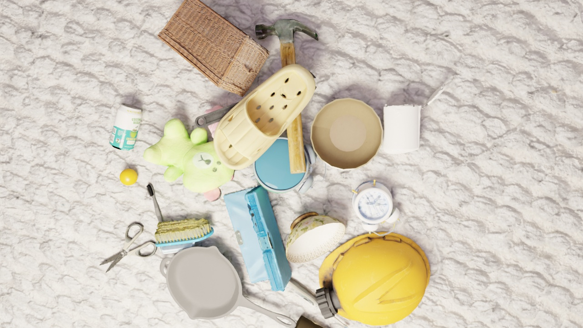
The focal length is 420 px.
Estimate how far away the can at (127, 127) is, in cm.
97.1
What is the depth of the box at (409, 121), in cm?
86.5
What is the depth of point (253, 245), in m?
0.903
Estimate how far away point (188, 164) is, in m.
0.887
